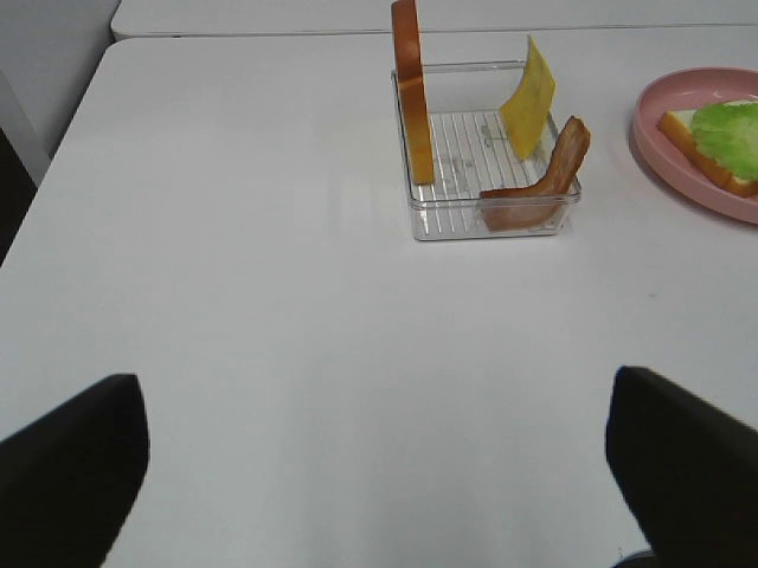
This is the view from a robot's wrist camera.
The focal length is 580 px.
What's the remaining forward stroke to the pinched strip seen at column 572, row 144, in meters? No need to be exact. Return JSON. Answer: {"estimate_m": 0.36}
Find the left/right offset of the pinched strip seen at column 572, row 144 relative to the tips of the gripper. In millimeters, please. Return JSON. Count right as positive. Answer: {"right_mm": 159}
